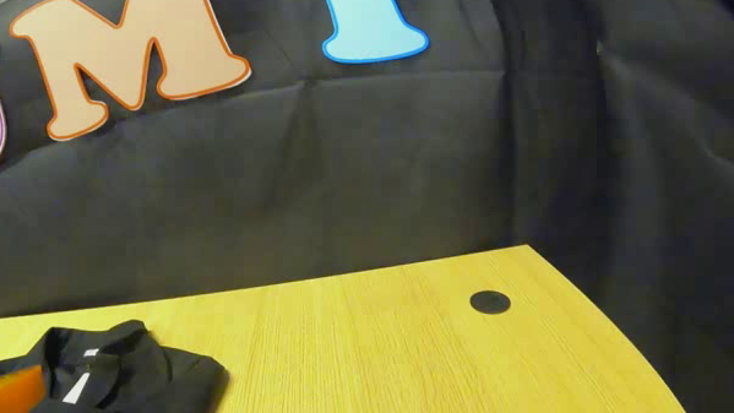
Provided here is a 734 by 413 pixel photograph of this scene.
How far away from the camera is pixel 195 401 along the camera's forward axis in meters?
0.327

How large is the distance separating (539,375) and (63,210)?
0.761 metres

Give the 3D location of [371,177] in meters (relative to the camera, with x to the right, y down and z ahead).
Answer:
(0.010, -0.053, 0.644)

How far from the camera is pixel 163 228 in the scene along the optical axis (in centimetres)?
60.8

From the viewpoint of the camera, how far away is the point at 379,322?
481mm

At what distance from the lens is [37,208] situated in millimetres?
551

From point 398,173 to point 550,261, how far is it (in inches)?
14.20

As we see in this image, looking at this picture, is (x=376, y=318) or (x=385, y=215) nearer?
(x=376, y=318)

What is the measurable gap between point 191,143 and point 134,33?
0.774 ft

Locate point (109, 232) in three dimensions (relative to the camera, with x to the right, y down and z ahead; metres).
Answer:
(-0.431, 0.031, 0.590)

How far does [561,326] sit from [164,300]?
0.601m

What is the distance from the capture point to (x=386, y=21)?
59.4cm

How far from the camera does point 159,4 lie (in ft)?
1.684

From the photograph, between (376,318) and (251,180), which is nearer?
(376,318)

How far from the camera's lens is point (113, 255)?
1.968ft

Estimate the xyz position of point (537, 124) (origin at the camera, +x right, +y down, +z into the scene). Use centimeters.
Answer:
(31.0, -17.9, 66.9)

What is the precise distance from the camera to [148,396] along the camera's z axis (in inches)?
13.43

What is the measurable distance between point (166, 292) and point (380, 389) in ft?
1.521

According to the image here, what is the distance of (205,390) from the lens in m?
0.346

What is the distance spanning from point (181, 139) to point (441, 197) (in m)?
0.424
